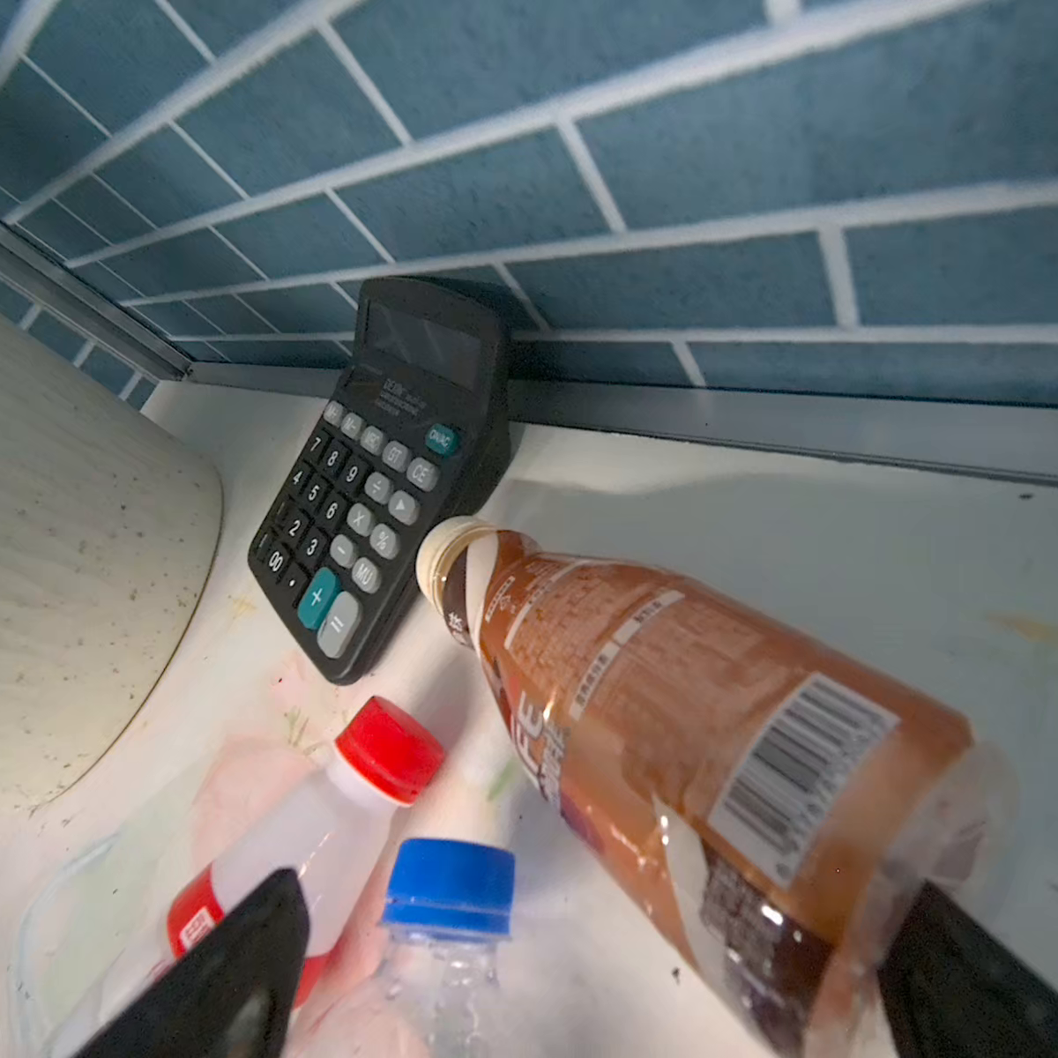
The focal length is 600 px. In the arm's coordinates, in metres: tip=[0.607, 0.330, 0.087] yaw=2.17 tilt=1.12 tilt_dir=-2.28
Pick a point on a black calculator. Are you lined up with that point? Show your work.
Black calculator: at (402, 460)
Where the gripper would land if it went straight down: (704, 921)
Error right in the image ≈ -0.094 m
Error up in the image ≈ 0.153 m
Image right, in the arm's axes = (cos(yaw), sin(yaw)) = (cos(2.17), sin(2.17)) = (-0.564, 0.826)
Image up, in the arm's axes = (-sin(yaw), cos(yaw)) = (-0.826, -0.564)
Move = error right × image right + error up × image up = -0.094 × (-0.564, 0.826) + 0.153 × (-0.826, -0.564) = (-0.073, -0.164) m
Target = tip + move = (0.607, 0.330) + (-0.073, -0.164) = (0.534, 0.166) m
Distance to move = √((-0.073)² + (-0.164)²) = 0.180 m
Lined up (within 0.02 m)? 0.180 ≥ 0.02, so no
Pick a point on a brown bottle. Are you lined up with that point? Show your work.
Brown bottle: at (761, 780)
Where the gripper would land if it went straight down: (704, 921)
Error right in the image ≈ 0.033 m
Error up in the image ≈ 0.011 m
Image right, in the arm's axes = (cos(yaw), sin(yaw)) = (cos(2.17), sin(2.17)) = (-0.564, 0.826)
Image up, in the arm's axes = (-sin(yaw), cos(yaw)) = (-0.826, -0.564)
Move = error right × image right + error up × image up = 0.033 × (-0.564, 0.826) + 0.011 × (-0.826, -0.564) = (-0.028, 0.021) m
Target = tip + move = (0.607, 0.330) + (-0.028, 0.021) = (0.579, 0.351) m
Distance to move = √((-0.028)² + 0.021²) = 0.035 m
Lined up (within 0.02 m)? 0.035 ≥ 0.02, so no
